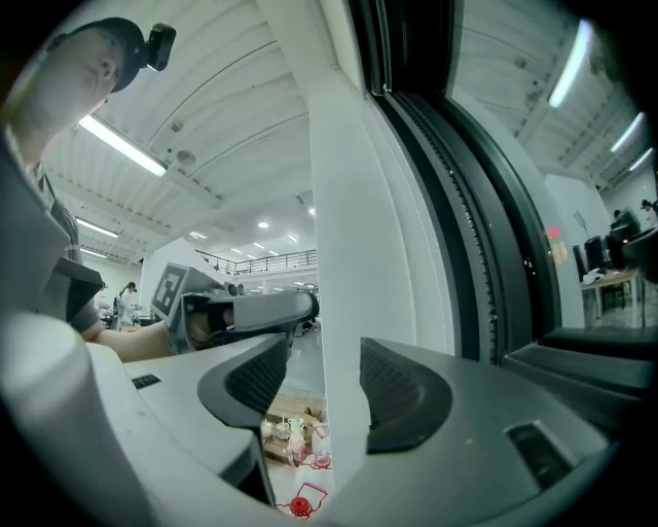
[request] Nearer to camera: the spot at [306, 393], or the spot at [451, 224]?
[reply] The spot at [451, 224].
[request] Work out how far the spot at [444, 221] is from the camera's viewpoint.
[reply] 23.7 cm.
[request] nearer the camera? the spot at [438, 210] or the spot at [319, 127]
[reply] The spot at [438, 210].
